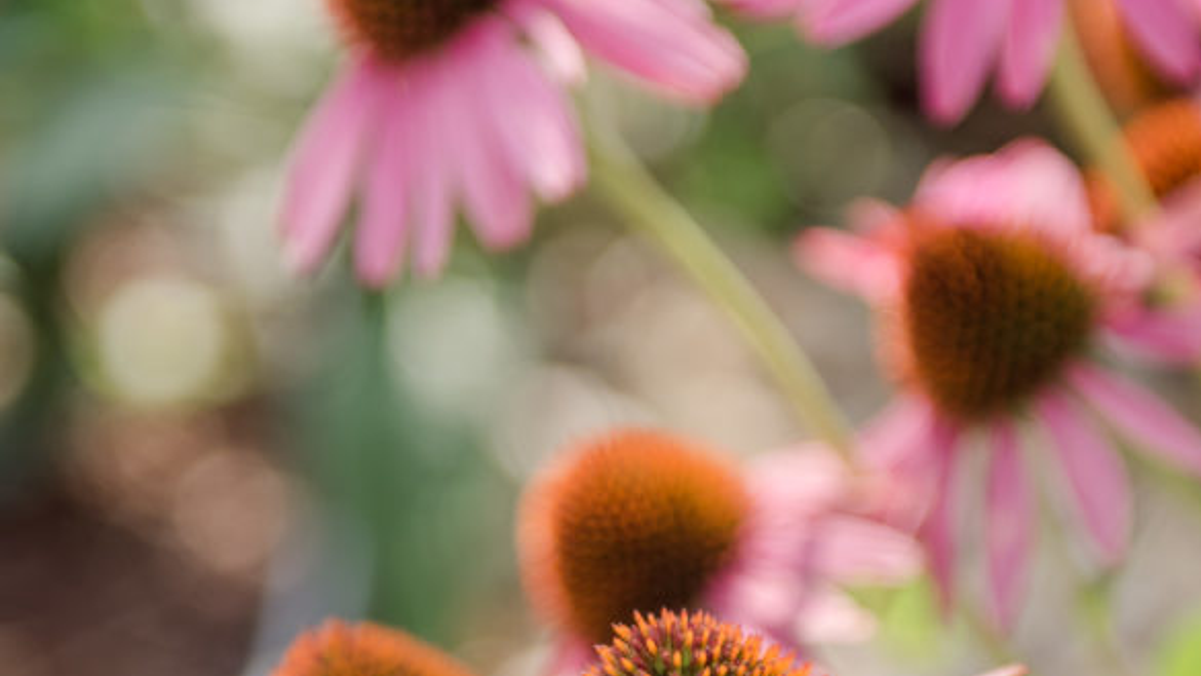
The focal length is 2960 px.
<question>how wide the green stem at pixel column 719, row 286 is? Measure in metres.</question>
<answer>0.005 m.</answer>
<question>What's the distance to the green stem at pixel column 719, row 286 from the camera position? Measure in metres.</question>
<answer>0.386 m.</answer>
